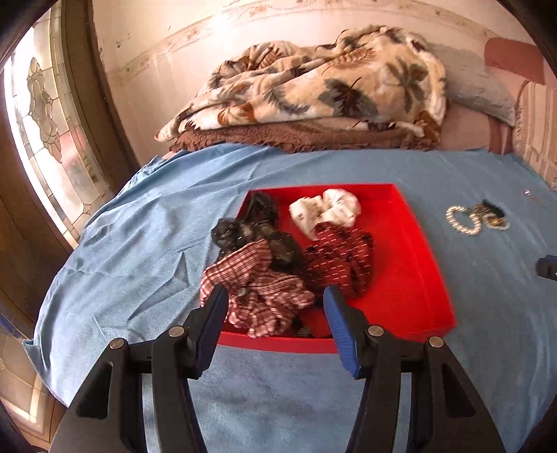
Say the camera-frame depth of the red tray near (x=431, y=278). about 178mm
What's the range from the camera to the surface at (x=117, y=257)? about 316mm
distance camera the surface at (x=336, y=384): about 141mm
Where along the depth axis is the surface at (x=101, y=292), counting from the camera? about 254mm
